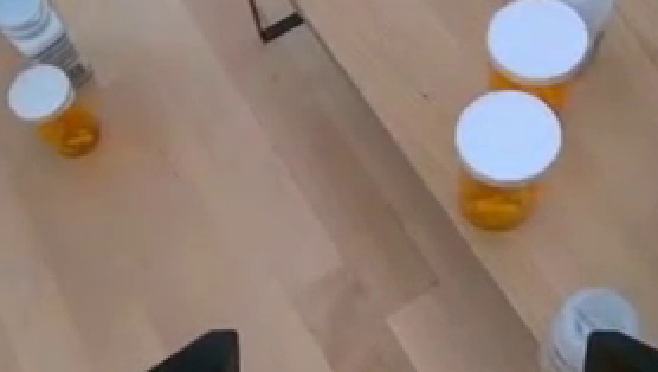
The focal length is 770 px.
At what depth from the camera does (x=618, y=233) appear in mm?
364

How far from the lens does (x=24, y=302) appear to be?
0.55 metres

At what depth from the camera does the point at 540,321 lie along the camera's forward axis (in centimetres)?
35.6

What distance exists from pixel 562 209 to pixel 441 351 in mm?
161

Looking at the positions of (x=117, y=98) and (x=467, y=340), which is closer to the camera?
(x=467, y=340)

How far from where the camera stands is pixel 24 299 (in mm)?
553

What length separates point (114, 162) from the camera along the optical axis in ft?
1.95

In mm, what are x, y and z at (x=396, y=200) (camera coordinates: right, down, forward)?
(48, 11, 550)

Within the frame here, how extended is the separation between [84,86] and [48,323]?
0.20 m

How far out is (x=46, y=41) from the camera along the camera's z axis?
0.58 metres

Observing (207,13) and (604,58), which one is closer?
(604,58)

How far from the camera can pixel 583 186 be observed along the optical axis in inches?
14.87

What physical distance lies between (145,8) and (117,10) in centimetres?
2.5

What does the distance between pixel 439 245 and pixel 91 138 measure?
0.907 ft

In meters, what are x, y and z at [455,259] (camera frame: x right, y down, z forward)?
(0.087, 0.051, 0.524)

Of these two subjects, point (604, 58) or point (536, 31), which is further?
point (604, 58)

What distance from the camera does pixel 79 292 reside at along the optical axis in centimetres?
54.9
